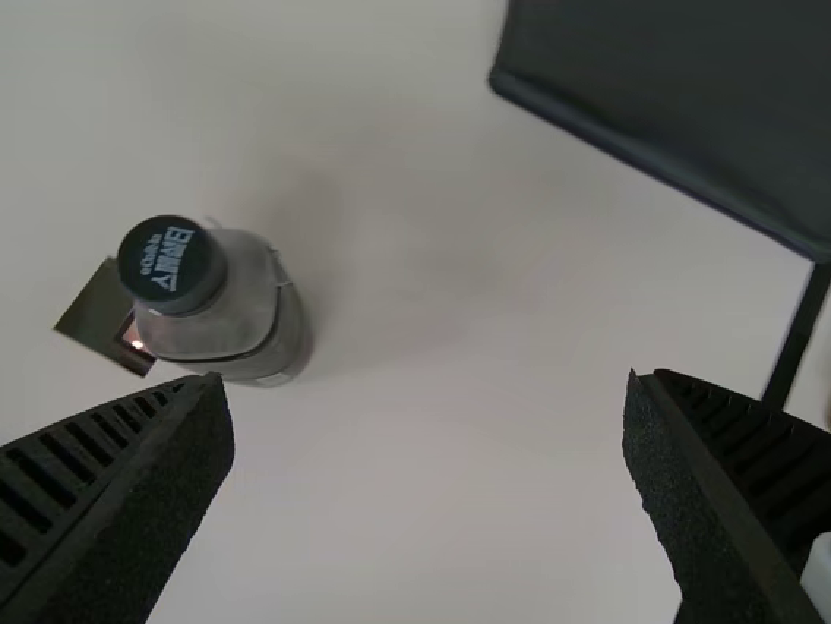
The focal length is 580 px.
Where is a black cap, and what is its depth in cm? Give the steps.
Pixel: (170, 262)
Edge pixels: (134, 229), (207, 302)
Apparent size = √((207 − 134)² + (302 − 229)²) = 103 px
True size ≈ 4.1 cm
Depth = focal length × true size ÷ apparent size = 580 × 4.1 ÷ 103 = 23.1 cm
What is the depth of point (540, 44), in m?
0.385
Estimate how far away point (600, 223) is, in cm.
42.9
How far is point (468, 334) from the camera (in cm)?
40.4
